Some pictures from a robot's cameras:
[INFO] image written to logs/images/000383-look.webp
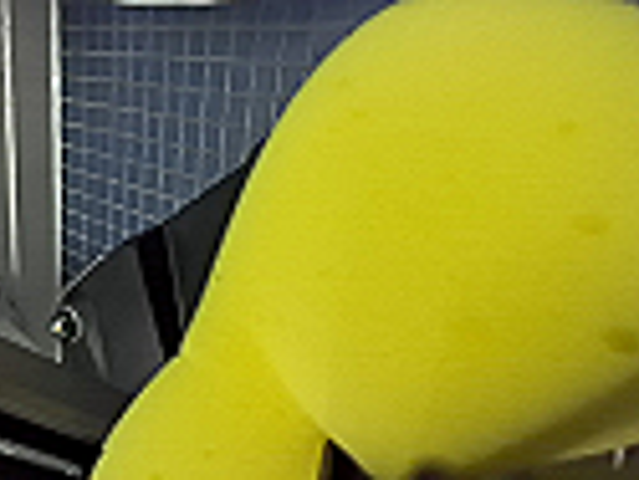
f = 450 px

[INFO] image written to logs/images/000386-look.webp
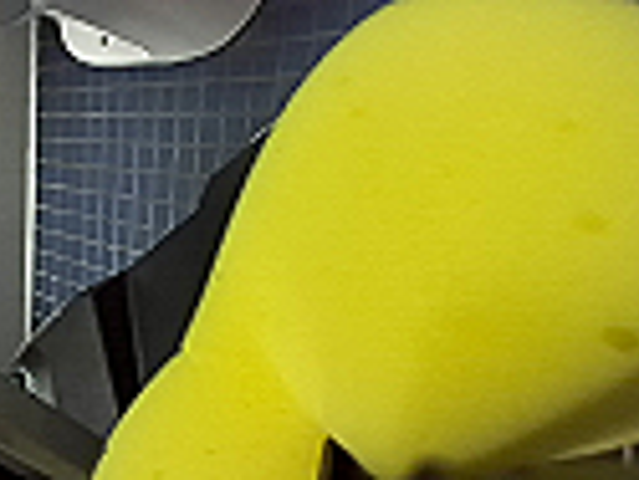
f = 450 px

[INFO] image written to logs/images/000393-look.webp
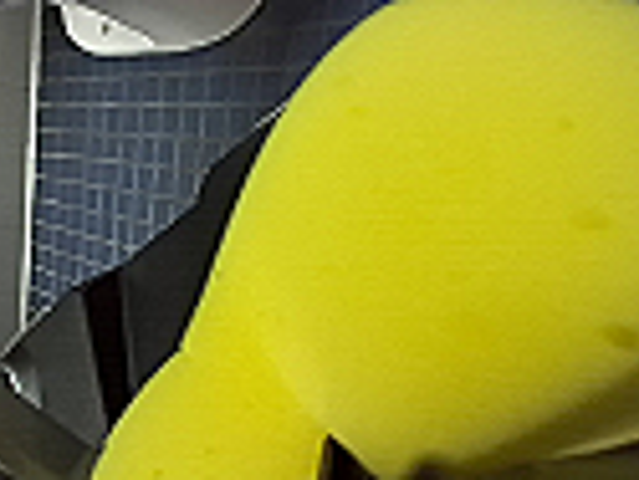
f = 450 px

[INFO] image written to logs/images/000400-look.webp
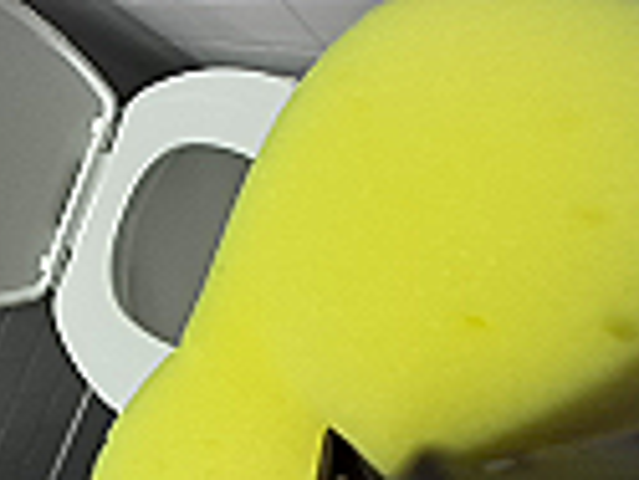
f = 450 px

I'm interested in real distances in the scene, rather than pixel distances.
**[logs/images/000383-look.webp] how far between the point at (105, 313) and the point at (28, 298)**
66.7 cm

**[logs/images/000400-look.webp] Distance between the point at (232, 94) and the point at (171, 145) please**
10.1 cm

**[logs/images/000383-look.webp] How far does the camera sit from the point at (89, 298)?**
57.4 cm

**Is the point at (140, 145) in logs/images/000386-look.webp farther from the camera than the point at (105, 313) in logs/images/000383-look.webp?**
yes

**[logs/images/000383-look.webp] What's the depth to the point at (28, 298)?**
105.4 cm

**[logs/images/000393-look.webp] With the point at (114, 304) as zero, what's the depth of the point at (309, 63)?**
12.9 cm

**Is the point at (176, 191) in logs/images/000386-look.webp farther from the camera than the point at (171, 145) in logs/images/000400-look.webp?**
yes

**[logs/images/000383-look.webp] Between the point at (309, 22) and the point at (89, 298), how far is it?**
49.4 cm

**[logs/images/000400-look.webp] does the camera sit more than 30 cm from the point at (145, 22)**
yes

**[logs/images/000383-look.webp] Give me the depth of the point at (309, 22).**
64.6 cm

